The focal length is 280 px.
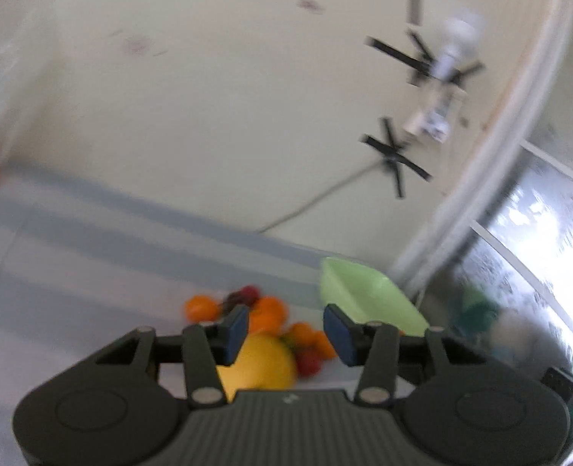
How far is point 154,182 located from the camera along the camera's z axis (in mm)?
418

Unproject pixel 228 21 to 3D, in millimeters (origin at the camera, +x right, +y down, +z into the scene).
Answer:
(-82, -300, 313)

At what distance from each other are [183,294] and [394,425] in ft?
0.900

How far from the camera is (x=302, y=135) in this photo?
457mm

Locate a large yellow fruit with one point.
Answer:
[265, 360]

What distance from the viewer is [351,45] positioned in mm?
382

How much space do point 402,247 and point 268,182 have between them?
0.431 meters

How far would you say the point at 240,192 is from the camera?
483 mm

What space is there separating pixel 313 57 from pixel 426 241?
53.7cm

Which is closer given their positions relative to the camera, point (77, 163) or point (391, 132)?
point (77, 163)

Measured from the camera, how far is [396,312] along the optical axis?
0.455 meters

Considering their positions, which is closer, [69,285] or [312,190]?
[69,285]

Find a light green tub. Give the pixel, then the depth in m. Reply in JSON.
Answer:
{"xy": [375, 300], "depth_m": 0.492}

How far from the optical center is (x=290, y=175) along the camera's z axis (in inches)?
19.46

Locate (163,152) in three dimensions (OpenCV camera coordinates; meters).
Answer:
(-0.190, -0.125, 0.397)

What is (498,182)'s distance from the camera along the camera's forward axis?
576 millimetres

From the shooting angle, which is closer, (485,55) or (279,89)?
(279,89)

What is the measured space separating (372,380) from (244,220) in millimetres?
469

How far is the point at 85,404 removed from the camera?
1.77 inches
